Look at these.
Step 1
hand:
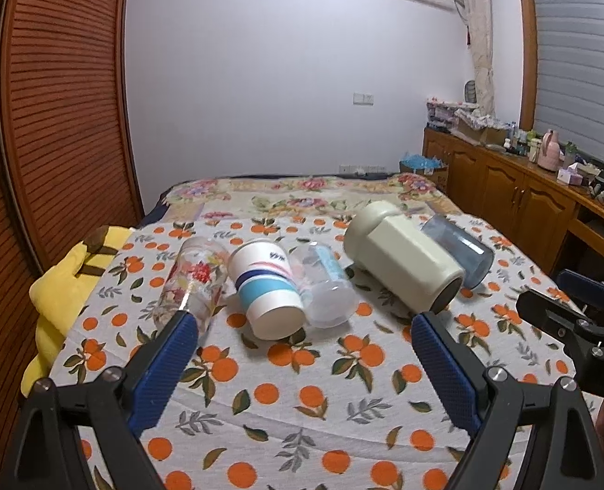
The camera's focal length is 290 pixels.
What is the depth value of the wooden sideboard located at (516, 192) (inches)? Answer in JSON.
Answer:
{"value_in": 49.5}
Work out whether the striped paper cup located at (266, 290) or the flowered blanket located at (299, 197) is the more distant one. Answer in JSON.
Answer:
{"value": "flowered blanket"}
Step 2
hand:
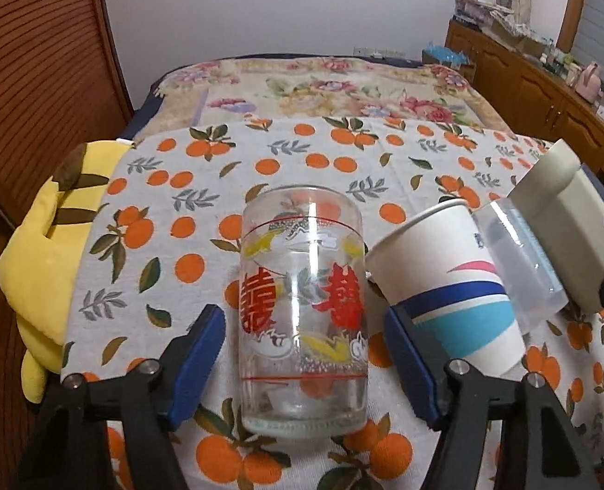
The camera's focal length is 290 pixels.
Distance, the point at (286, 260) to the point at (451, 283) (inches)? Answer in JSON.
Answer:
{"value_in": 2.8}
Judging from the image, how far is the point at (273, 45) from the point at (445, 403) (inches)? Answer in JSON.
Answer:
{"value_in": 81.8}
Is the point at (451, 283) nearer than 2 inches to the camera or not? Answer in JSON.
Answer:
{"value": false}
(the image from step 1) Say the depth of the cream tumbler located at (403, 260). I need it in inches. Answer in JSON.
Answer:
{"value_in": 11.0}
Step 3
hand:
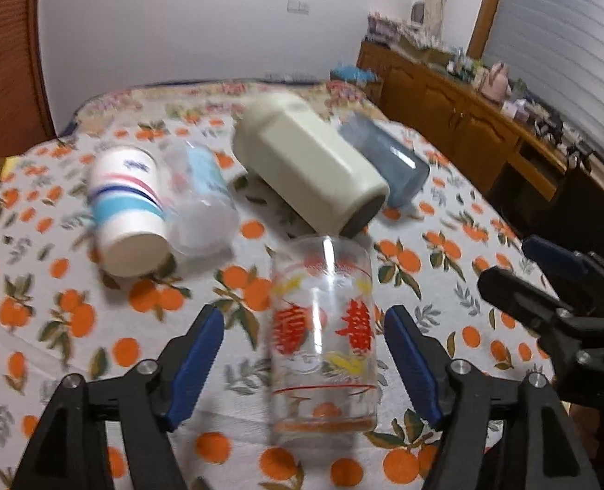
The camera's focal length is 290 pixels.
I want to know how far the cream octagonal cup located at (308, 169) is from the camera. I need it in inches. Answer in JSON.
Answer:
{"value_in": 8.2}
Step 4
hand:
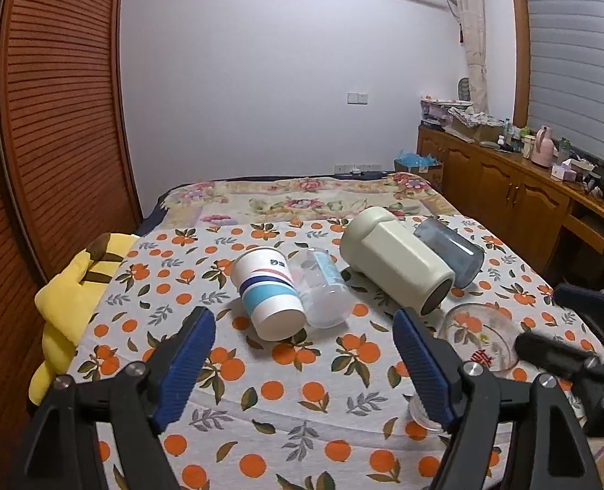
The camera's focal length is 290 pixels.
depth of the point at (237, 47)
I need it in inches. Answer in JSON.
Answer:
{"value_in": 65.1}
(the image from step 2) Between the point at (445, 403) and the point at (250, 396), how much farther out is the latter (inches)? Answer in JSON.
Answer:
{"value_in": 1.3}
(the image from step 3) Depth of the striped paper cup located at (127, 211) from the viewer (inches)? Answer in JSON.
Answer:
{"value_in": 6.2}
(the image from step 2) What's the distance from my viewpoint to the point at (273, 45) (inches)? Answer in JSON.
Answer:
{"value_in": 62.4}
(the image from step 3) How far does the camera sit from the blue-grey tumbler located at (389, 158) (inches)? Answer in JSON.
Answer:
{"value_in": 10.4}
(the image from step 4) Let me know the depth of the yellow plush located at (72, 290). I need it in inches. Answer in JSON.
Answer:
{"value_in": 16.1}
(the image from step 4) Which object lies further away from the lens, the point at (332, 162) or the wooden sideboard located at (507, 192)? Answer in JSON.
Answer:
{"value": "point at (332, 162)"}
